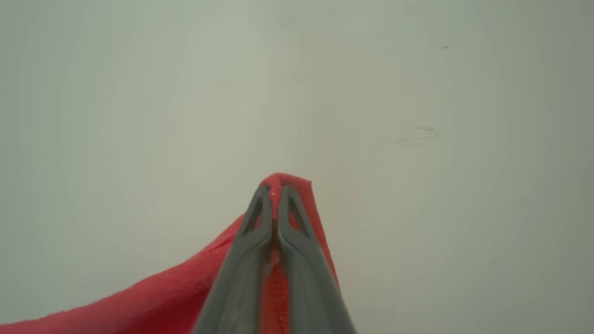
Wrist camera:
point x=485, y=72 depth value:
33 cm
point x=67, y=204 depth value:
39 cm
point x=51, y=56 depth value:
37 cm
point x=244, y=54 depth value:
37 cm
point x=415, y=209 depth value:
35 cm
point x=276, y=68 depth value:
37 cm
